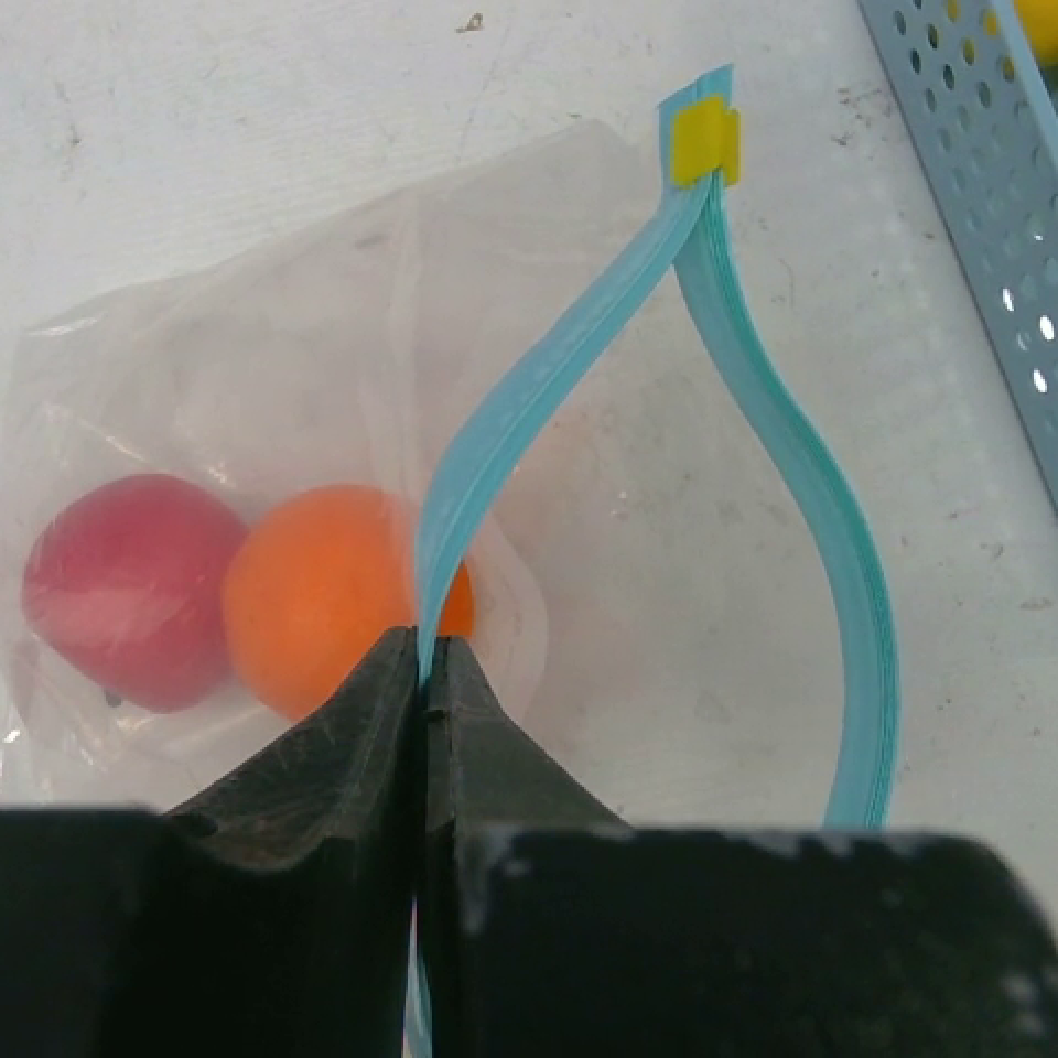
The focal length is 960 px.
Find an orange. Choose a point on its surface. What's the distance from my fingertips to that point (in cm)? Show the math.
Where the fingertips would meet: pixel (428, 649), depth ≈ 14.9 cm
Orange: pixel (318, 596), depth ≈ 25.9 cm
Forward = object depth − fingertip depth = 25.9 − 14.9 = 11.0 cm
Right of the fingertips ≈ -3.4 cm
Down from the fingertips ≈ -0.2 cm
Distance = √(forward² + right² + down²) = √(11.0² + (-3.4)² + (-0.2)²) = 11.5 cm
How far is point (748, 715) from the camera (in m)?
0.345
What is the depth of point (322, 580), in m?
0.260
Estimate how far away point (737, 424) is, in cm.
34.9
